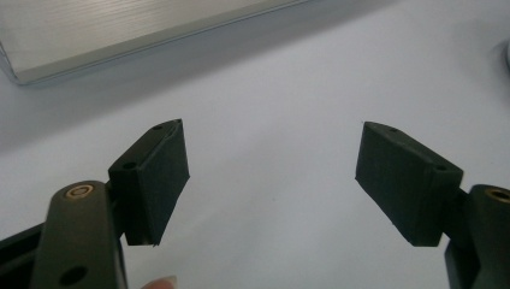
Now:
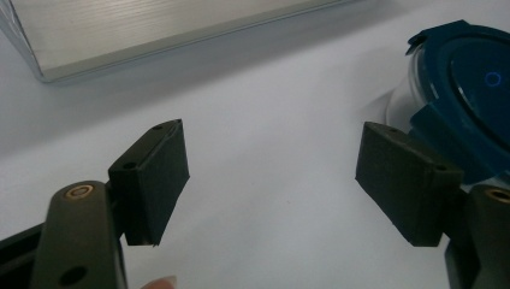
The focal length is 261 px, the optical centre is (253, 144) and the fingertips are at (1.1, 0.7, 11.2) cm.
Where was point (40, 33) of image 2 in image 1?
[13, 34]
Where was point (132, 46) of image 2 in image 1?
[111, 45]
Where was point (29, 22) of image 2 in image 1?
[2, 23]
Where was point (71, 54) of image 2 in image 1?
[47, 55]
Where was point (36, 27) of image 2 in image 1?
[9, 28]
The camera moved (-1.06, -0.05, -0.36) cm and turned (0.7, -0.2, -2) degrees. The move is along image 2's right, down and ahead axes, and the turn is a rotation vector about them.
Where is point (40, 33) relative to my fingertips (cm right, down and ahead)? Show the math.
Match in image 1: (13, 34)
Lens distortion: small
With the camera's turn undone = (13, 34) rotated by (-0.7, 0.2, 2) degrees = (20, 30)
Disparity in x = 20 − 40 = -20 px
Pixels from centre = 20 − 253 = -233 px
Depth = (focal length × move right − pixels from centre × move ahead) / disparity = (261 × (-1.06) − (-233) × (-0.36)) / (-20) = (-276.66 − 83.88) / (-20) = -360.54 / (-20) = 18.0 cm
Right of the camera ≈ -14.9 cm
Down from the camera ≈ -7.8 cm
Offset = (right, down, depth) − fingertips = (-14.9, -7.8, 18.0) − (1.1, 0.7, 11.2) = (-16.0, -8.5, 6.8) cm
Between the fingers? no
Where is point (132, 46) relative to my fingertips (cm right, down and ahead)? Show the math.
Match in image 1: (111, 45)
Lens distortion: small
With the camera's turn undone = (111, 45) rotated by (-0.7, 0.2, 2) degrees = (116, 44)
Disparity in x = 116 − 132 = -16 px
Pixels from centre = 116 − 253 = -137 px
Depth = (focal length × move right − pixels from centre × move ahead) / disparity = (261 × (-1.06) − (-137) × (-0.36)) / (-16) = (-276.66 − 49.32) / (-16) = -325.98 / (-16) = 20.4 cm
Right of the camera = (x − centre x) × depth / focal length = (132 − 253) × 20.4 / 261 = -9.5 cm
Down from the camera = (y − centre y) × depth / focal length = (46 − 144) × 20.4 / 261 = -7.7 cm
Offset = (right, down, depth) − fingertips = (-9.5, -7.7, 20.4) − (1.1, 0.7, 11.2) = (-10.6, -8.4, 9.2) cm
Between the fingers? no
